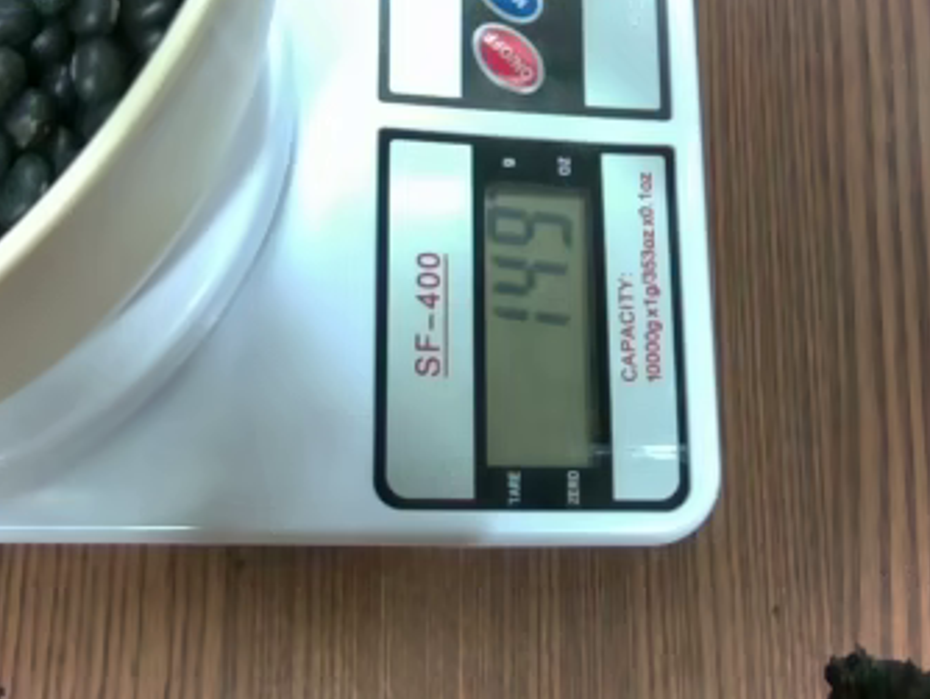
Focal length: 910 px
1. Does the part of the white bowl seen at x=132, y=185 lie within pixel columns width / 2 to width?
no
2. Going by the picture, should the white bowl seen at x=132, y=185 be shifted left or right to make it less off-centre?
right
